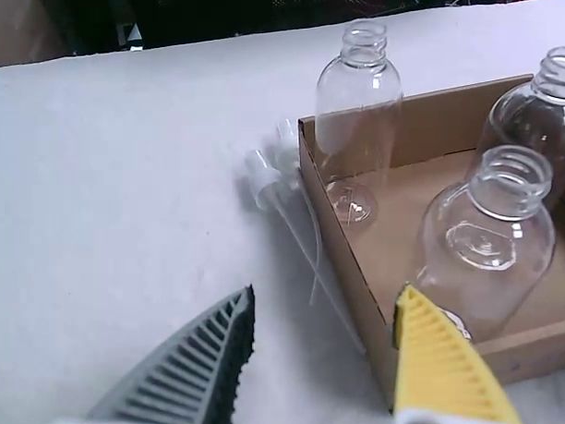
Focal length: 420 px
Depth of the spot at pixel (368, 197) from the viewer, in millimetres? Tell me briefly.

From the lens, the spot at pixel (368, 197) is about 234 millimeters away.

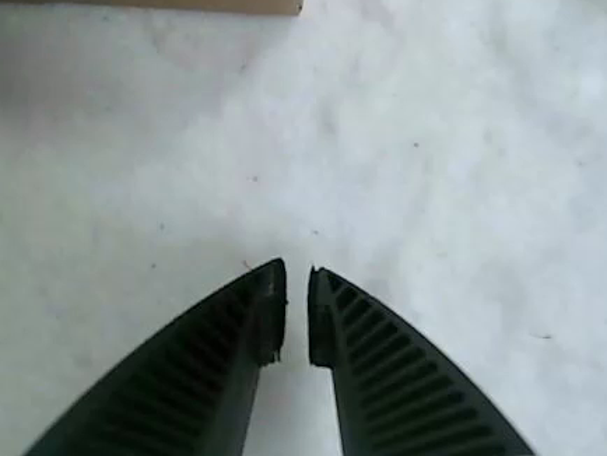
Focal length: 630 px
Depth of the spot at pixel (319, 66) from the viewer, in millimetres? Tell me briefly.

From the lens, the spot at pixel (319, 66) is about 182 millimeters away.

